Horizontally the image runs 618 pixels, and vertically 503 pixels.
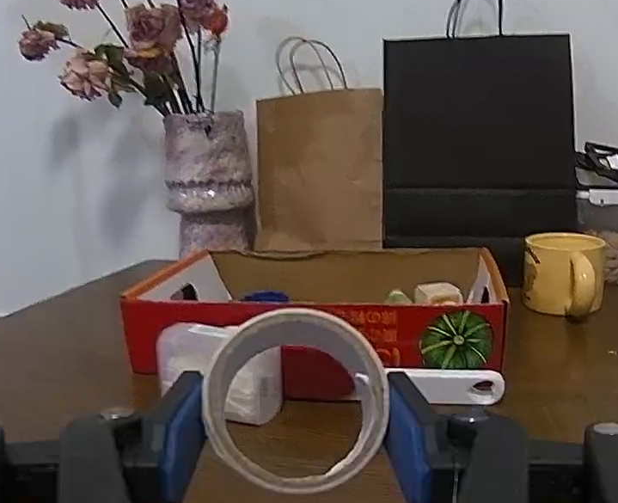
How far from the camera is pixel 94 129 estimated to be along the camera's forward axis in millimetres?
1115

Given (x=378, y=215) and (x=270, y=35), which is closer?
(x=378, y=215)

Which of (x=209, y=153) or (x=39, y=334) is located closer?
(x=39, y=334)

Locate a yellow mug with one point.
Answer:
(565, 274)

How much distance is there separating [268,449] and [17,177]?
1.002 metres

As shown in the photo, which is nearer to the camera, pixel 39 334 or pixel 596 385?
pixel 596 385

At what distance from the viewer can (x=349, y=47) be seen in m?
0.935

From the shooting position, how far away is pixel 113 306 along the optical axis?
2.570 feet

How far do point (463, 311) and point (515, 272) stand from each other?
34.4cm

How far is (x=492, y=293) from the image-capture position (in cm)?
56.7

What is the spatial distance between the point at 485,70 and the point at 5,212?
38.62 inches

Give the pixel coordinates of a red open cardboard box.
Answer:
(262, 314)

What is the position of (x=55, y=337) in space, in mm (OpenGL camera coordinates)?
(-278, -96, -663)

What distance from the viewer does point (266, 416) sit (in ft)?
1.502

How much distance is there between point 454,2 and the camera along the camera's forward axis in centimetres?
87.0

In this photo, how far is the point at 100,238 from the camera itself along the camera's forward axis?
1155 mm

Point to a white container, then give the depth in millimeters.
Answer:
[262,387], 451 millimeters

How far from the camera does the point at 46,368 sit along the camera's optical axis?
1.887 ft

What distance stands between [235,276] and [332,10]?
0.450 meters

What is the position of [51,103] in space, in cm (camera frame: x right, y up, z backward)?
(-49.4, 28.2, -113.8)
